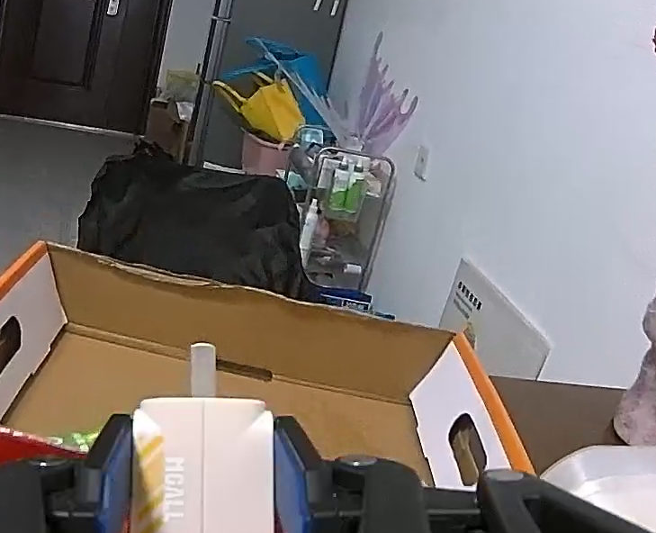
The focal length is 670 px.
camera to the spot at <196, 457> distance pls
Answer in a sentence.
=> The depth of the spot at <196, 457> is 14.0cm.
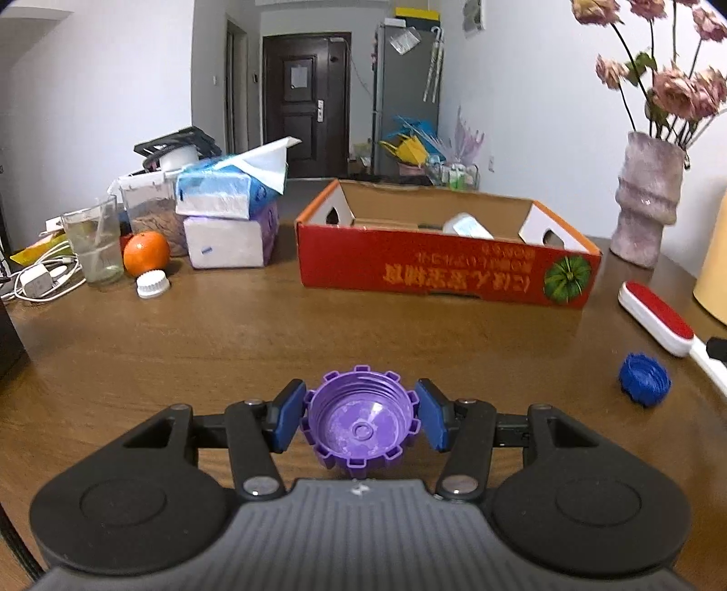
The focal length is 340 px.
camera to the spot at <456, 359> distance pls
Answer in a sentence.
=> The depth of the spot at <456, 359> is 26.6cm.
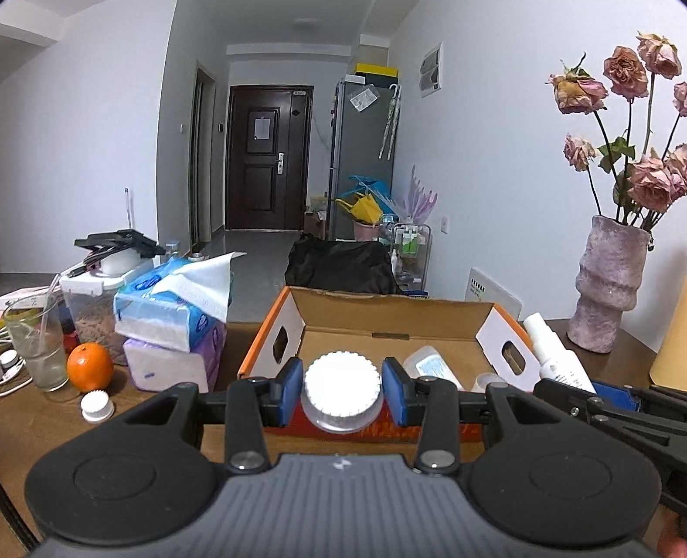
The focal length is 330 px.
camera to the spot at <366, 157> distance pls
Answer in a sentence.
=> The depth of the spot at <366, 157> is 282.4cm.
